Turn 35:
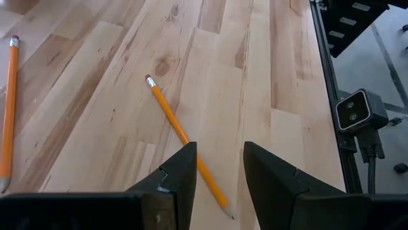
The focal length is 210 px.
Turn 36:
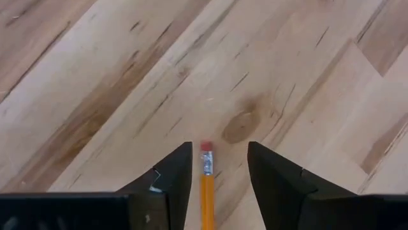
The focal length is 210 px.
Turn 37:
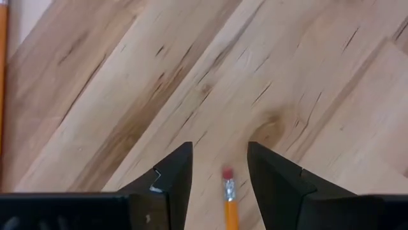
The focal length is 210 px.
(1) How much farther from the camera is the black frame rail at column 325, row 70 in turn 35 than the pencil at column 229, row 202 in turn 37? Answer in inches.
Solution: 8.1 inches.
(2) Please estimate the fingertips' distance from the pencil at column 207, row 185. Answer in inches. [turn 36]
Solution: About 1.2 inches.
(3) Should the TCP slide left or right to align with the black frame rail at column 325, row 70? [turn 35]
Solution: Right.
